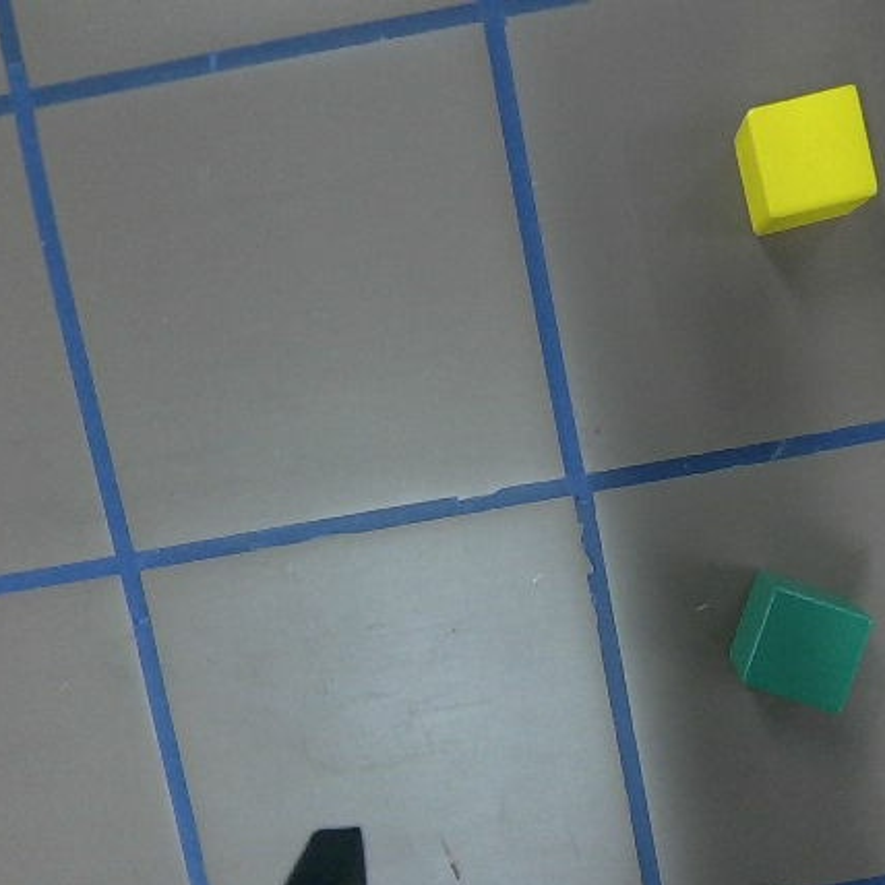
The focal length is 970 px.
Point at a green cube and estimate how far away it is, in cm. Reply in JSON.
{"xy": [799, 646], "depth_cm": 45.2}
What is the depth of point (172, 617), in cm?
51.0
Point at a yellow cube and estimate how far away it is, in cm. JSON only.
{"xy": [803, 149], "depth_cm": 42.7}
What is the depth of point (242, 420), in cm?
49.5
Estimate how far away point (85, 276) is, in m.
0.485
